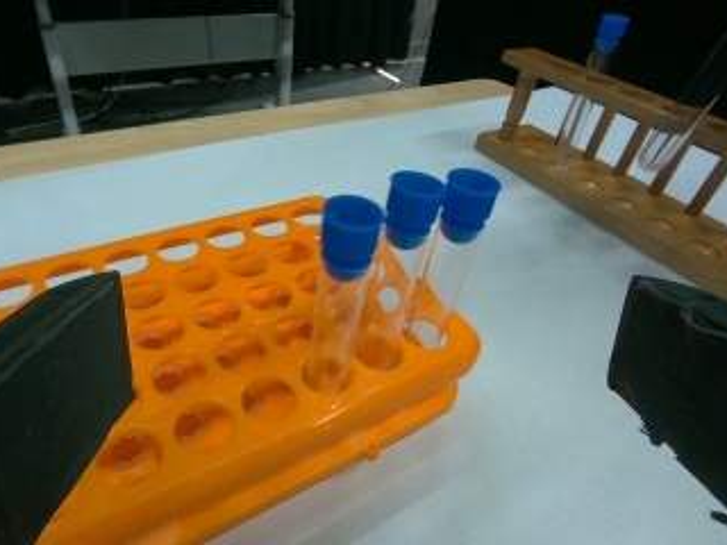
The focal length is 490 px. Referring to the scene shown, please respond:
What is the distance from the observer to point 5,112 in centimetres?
171.3

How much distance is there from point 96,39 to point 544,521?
5.585ft

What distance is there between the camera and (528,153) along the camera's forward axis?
429 mm

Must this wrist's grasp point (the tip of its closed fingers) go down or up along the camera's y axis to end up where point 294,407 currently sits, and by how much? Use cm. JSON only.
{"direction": "down", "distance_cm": 3.6}

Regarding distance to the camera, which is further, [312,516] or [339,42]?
[339,42]

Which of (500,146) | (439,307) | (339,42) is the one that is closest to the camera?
(439,307)

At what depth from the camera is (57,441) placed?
64 mm

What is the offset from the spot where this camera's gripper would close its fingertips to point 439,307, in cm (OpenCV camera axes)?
(2.7, 0.5, 6.6)

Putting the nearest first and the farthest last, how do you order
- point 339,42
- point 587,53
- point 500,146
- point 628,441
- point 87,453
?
point 87,453 → point 628,441 → point 500,146 → point 587,53 → point 339,42

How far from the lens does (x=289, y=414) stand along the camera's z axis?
0.518 feet

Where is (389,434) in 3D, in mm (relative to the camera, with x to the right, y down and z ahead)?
(10, 62, 190)

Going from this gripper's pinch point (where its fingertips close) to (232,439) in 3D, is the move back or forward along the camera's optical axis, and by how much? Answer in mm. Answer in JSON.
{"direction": "forward", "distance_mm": 33}

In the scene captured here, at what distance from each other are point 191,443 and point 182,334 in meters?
0.04

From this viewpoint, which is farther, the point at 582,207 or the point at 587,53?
the point at 587,53

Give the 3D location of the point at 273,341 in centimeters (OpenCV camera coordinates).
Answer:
(-3.3, 2.6, 18.0)

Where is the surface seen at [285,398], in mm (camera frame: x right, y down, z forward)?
(-27, 43, 165)

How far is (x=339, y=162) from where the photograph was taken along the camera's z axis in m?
0.40

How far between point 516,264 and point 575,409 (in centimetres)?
11.0

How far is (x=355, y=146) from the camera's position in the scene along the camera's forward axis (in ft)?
1.40

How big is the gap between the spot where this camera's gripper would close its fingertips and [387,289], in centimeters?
5.1

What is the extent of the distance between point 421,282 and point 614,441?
0.417 ft

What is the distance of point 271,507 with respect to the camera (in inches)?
6.68

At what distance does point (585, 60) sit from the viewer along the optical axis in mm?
1145

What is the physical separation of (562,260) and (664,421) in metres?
0.27

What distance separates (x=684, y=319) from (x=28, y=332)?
0.09 metres

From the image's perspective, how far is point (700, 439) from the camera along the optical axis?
74 millimetres

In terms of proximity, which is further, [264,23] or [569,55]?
[264,23]
